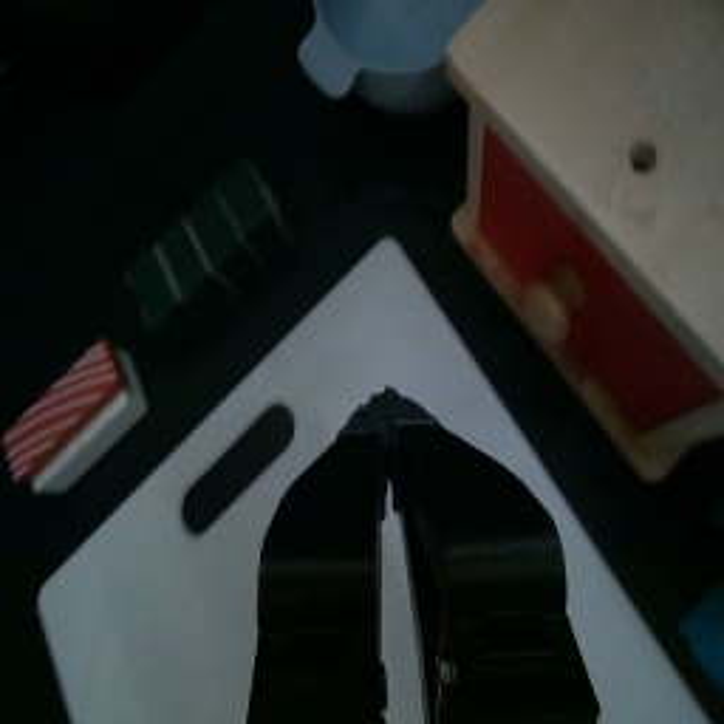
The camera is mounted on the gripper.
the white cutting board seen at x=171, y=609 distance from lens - 27.2cm
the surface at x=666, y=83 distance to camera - 15.2cm
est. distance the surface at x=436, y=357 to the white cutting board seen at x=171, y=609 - 20.1cm
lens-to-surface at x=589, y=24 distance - 16.3cm
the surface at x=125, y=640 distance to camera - 27.4cm
